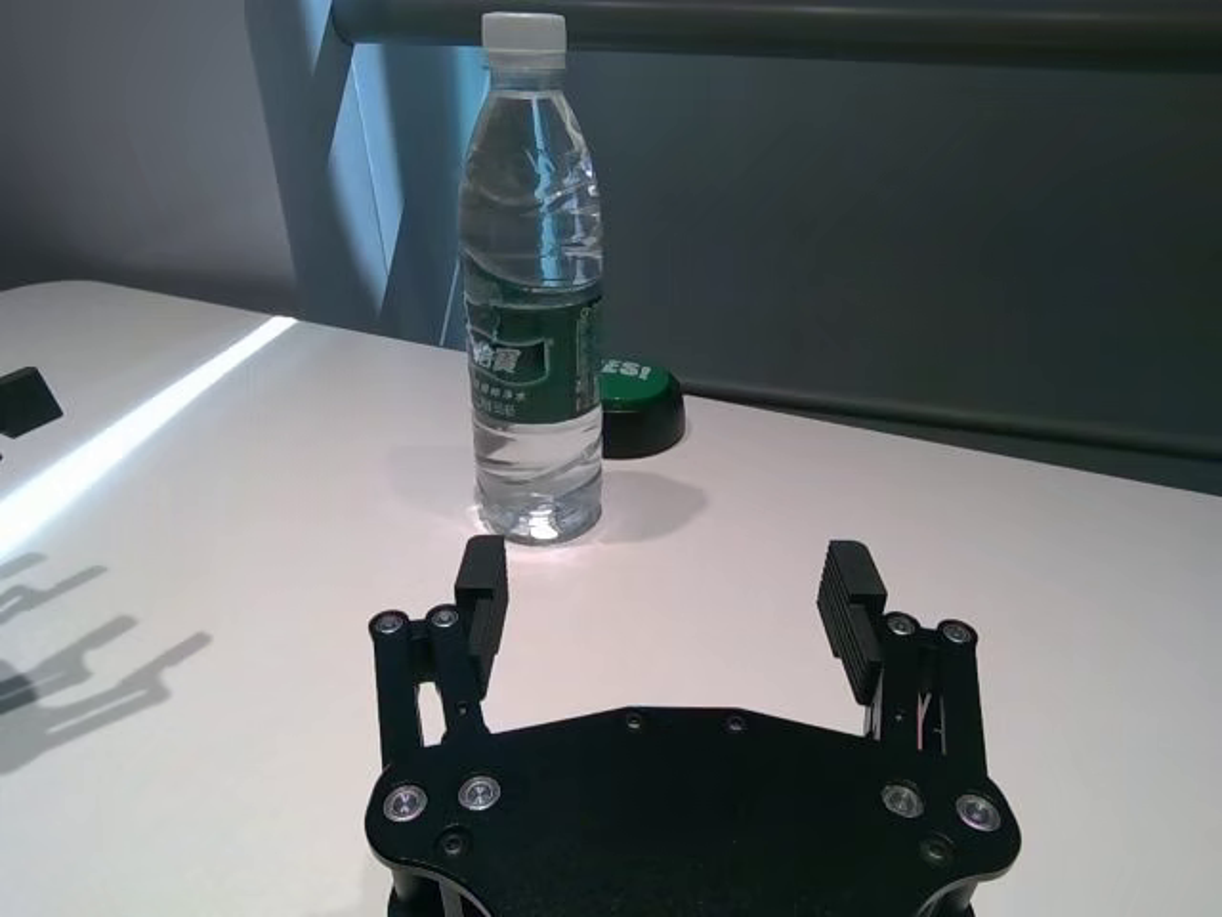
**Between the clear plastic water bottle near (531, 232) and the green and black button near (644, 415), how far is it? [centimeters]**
16.7

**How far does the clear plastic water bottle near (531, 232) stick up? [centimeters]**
21.7

